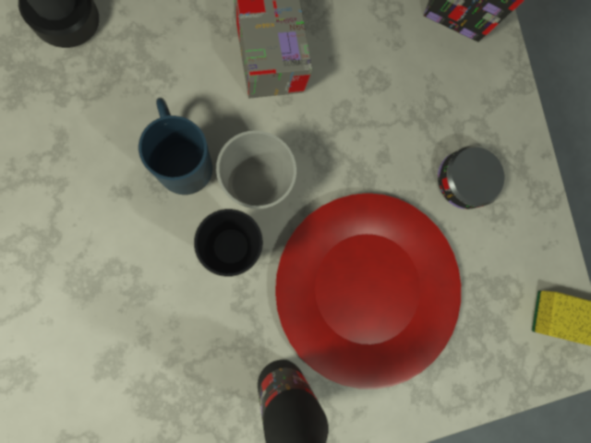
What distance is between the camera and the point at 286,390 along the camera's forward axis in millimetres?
378

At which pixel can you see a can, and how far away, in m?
(471,177), 0.521 m

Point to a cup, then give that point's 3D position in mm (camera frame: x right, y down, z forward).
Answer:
[256, 169], at (-52, -69, 512)

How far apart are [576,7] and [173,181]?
1.849 metres

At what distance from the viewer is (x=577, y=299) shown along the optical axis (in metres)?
0.526

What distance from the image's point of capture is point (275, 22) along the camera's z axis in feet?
1.539

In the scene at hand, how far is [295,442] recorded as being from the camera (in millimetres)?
306

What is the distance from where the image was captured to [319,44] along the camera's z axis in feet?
1.794

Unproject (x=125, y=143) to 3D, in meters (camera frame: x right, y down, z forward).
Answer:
(-0.217, -0.099, 0.495)

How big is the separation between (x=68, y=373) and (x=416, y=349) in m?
0.429

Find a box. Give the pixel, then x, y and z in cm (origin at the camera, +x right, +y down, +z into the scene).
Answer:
(272, 46), at (-2.7, -21.0, 46.5)

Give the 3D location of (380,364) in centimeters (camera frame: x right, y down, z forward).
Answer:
(11.0, 18.4, 50.2)

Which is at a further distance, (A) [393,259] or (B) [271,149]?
(A) [393,259]

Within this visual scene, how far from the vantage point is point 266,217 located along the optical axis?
1.677ft

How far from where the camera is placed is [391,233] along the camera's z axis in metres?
0.527

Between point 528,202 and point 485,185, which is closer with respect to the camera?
point 485,185

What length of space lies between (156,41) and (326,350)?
18.09 inches

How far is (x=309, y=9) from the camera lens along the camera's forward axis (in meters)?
0.550

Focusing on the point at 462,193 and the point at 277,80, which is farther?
the point at 462,193

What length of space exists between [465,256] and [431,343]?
13.2cm
